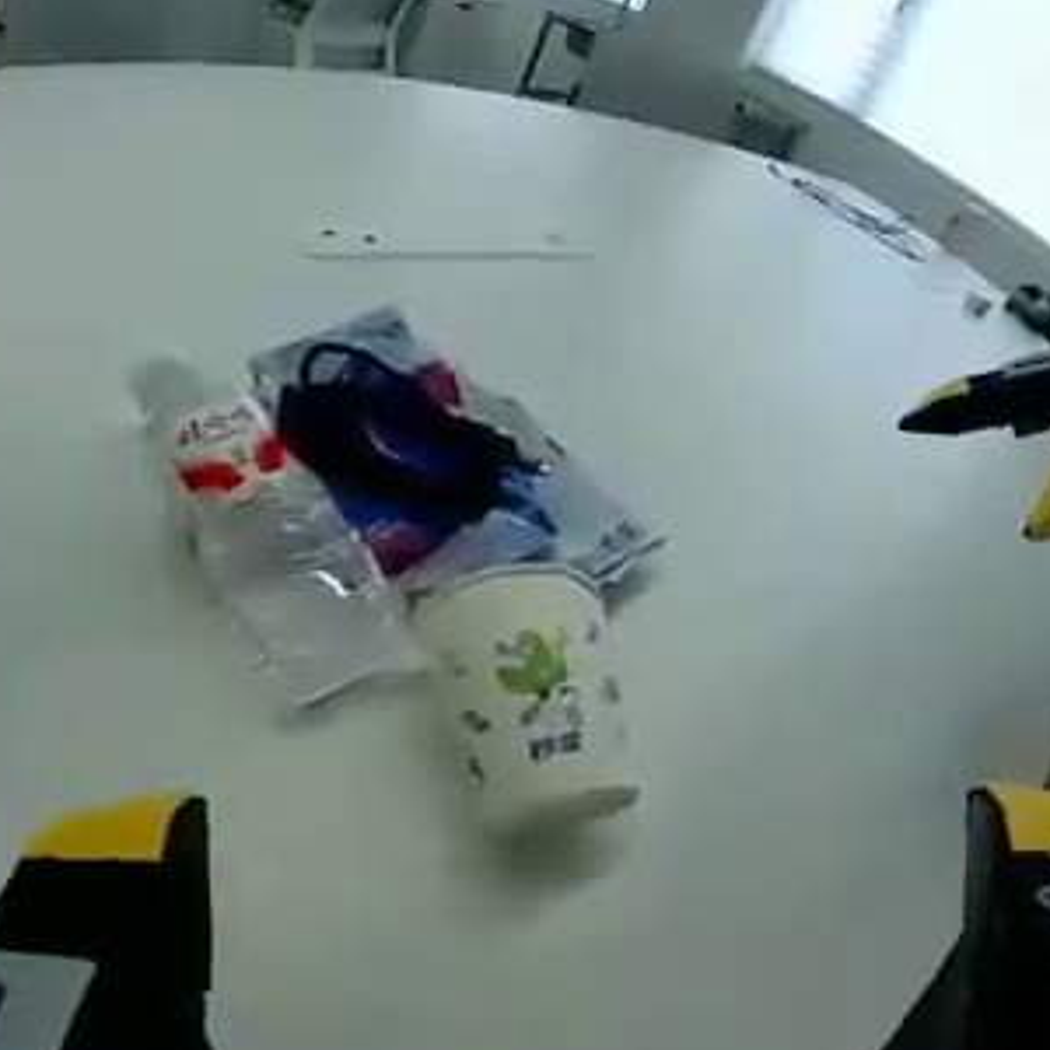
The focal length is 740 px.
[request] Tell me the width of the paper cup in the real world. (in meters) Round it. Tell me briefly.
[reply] That'd be about 0.06 meters.
